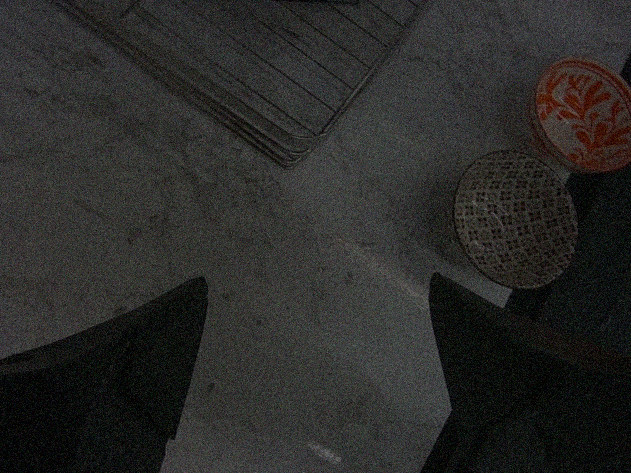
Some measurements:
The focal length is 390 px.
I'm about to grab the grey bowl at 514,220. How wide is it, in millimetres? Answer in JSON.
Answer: {"answer_mm": 114}
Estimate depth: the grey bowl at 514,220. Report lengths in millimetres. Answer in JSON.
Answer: {"answer_mm": 363}
